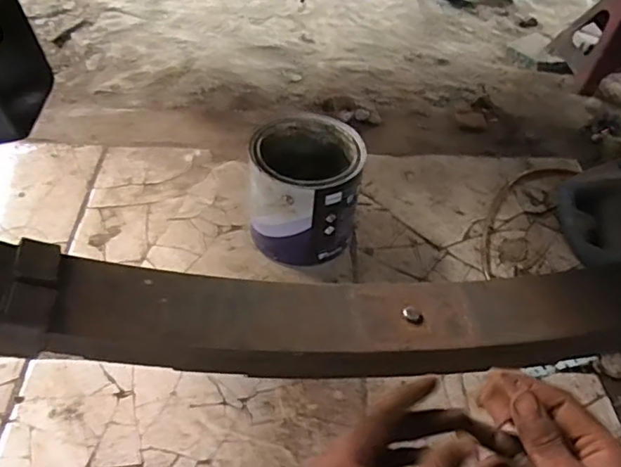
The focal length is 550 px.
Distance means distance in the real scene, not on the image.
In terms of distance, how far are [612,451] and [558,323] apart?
12.1 cm

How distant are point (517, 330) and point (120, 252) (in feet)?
1.759

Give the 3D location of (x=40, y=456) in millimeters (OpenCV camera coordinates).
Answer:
(-283, 233, 578)

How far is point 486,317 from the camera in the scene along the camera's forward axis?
1.430 feet

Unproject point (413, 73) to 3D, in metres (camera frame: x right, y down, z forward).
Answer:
(0.200, -0.310, 1.071)

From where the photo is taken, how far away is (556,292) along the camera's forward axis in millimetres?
439

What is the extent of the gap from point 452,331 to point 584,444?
0.119 m

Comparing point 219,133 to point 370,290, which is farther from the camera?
point 219,133

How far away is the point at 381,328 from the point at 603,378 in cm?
42.7

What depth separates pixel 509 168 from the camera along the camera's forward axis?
0.903 m

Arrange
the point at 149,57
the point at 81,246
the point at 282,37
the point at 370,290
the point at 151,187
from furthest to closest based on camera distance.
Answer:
1. the point at 282,37
2. the point at 149,57
3. the point at 151,187
4. the point at 81,246
5. the point at 370,290

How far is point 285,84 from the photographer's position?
102.2 centimetres

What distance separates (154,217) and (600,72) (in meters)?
0.863

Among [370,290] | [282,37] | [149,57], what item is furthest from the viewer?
[282,37]

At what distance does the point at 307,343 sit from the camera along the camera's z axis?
0.397 m

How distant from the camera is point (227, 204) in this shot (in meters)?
0.826

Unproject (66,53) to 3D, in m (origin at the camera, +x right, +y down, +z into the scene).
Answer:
(-0.471, -0.346, 1.065)

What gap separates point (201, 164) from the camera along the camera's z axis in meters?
0.885

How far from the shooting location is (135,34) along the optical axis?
1102 millimetres

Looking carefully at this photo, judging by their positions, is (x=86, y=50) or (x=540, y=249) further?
(x=86, y=50)

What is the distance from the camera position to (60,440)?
58.8cm

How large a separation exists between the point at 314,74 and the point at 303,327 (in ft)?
2.450

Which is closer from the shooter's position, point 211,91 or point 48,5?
point 211,91
